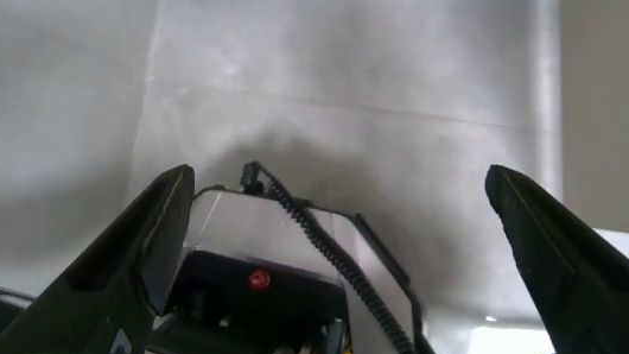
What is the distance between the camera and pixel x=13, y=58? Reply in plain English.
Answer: I'd estimate 63.8 cm.
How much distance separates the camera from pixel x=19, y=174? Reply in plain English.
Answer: That's 68.1 cm.
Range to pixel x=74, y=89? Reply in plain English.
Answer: Its depth is about 74.2 cm.
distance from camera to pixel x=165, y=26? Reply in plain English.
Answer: Around 92.0 cm.
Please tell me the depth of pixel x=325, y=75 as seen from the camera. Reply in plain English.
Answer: 79.9 cm from the camera.
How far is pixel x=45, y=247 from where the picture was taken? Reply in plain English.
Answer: It's 74.9 cm away.
